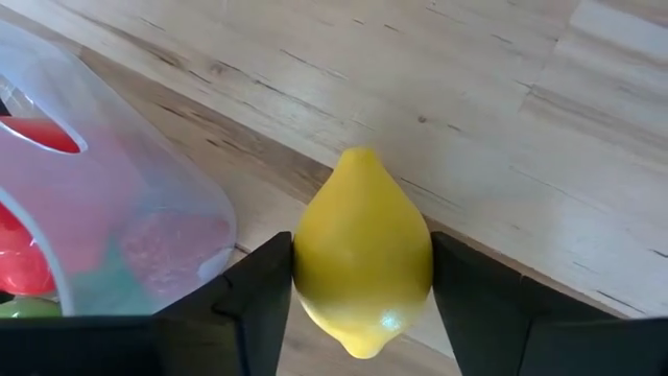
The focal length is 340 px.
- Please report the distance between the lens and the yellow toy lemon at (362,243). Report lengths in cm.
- It's about 9.1 cm away.
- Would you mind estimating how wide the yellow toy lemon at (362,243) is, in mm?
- Something like 44 mm.
